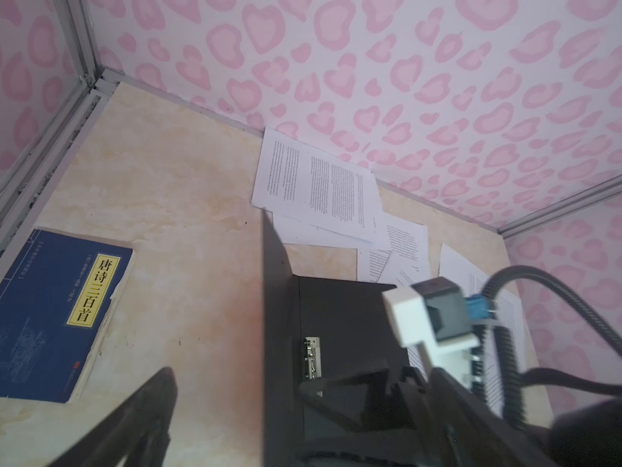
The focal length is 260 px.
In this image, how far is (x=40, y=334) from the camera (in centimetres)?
30.1

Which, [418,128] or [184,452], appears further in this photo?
[418,128]

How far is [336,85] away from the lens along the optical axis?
526 millimetres

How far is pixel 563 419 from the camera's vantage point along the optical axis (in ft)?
0.543

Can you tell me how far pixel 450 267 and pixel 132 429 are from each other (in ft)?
2.496

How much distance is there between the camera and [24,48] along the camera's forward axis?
1.199ft

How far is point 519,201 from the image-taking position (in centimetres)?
79.0

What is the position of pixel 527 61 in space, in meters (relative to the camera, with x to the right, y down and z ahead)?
(0.380, -0.283, 0.480)

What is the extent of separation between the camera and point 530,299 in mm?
815

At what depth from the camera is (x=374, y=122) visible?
23.33 inches

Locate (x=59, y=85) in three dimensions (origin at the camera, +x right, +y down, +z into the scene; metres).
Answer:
(-0.454, -0.249, 0.449)

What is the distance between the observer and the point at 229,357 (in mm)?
390

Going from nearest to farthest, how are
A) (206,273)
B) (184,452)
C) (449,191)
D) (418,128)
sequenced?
(184,452) < (206,273) < (418,128) < (449,191)

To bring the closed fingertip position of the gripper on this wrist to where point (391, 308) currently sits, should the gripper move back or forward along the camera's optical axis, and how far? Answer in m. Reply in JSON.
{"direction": "forward", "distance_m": 0.083}

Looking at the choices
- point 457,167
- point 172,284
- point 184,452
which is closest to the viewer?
point 184,452

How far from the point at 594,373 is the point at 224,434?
85.6cm

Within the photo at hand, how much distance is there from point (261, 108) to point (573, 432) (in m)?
0.610

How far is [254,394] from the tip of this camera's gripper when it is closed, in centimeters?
34.9

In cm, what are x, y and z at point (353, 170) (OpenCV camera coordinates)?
(10.8, -15.2, 68.4)

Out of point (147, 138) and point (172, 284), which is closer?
point (172, 284)

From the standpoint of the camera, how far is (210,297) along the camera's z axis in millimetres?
413

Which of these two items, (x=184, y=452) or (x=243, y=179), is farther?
(x=243, y=179)

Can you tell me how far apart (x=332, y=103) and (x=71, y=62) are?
498 mm

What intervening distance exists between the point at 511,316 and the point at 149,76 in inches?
40.71

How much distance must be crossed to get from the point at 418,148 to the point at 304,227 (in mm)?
344

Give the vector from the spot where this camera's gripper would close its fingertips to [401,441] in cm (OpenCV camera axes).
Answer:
(5.8, 6.2, 6.1)

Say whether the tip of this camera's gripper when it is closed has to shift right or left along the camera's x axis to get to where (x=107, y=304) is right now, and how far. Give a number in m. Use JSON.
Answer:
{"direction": "left", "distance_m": 0.265}
